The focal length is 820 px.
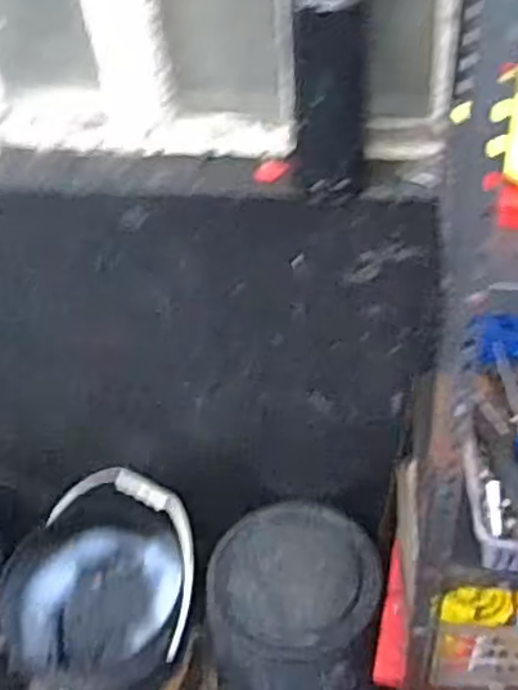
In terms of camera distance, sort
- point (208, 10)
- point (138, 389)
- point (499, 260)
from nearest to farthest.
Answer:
point (499, 260)
point (208, 10)
point (138, 389)

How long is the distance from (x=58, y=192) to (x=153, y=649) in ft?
2.457

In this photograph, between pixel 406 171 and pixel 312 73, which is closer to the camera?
pixel 312 73

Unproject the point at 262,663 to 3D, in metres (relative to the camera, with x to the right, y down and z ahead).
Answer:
(0.007, 0.479, 1.256)

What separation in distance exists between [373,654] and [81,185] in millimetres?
785

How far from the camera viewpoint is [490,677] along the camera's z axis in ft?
3.580

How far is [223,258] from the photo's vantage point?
1.008m

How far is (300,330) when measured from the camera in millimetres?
1070

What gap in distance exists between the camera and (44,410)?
50.97 inches

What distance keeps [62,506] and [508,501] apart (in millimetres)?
812

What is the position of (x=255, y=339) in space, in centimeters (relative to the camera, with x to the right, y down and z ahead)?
(-0.4, -0.8, 110.6)

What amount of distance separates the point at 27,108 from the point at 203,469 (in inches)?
23.67

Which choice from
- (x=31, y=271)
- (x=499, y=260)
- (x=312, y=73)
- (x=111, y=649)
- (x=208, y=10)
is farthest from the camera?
(x=111, y=649)

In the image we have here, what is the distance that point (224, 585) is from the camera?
1.280 meters

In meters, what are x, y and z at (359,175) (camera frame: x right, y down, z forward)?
(0.114, -0.192, 0.914)

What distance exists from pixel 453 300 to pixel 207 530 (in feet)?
2.606

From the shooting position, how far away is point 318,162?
0.862 m

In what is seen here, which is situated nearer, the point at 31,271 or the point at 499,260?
the point at 499,260

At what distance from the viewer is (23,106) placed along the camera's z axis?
97.0 centimetres

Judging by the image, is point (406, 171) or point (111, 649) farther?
point (111, 649)

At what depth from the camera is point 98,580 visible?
1454 mm

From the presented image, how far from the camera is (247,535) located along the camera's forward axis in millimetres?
1287

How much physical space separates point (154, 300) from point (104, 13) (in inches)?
14.53
